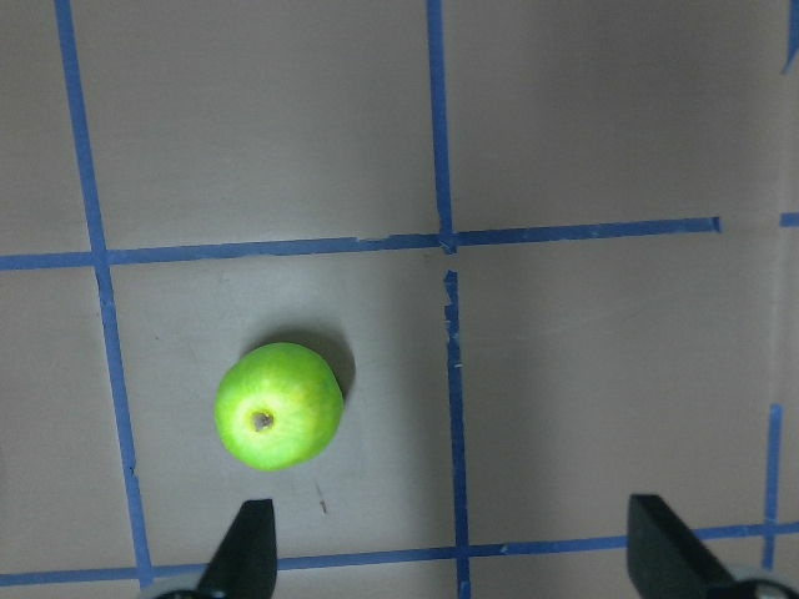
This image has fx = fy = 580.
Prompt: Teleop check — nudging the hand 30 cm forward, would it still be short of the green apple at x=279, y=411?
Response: No

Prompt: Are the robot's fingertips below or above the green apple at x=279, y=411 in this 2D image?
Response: Below

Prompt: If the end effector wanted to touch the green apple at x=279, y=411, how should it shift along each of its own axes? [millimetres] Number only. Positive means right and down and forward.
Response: [-90, 31, 191]

